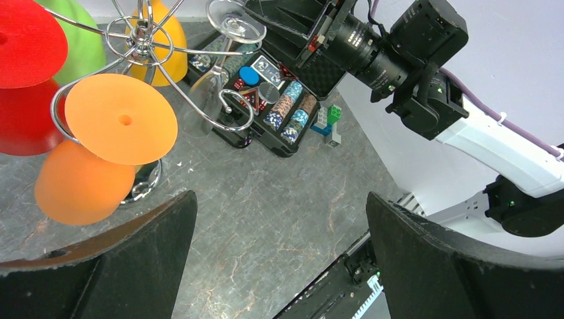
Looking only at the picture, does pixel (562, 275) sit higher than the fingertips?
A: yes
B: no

B: no

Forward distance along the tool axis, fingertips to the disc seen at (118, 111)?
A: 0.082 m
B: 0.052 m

A: 0.082 m

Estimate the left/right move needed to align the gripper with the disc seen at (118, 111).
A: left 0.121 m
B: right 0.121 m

A: left 0.121 m

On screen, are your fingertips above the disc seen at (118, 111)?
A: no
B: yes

A: no

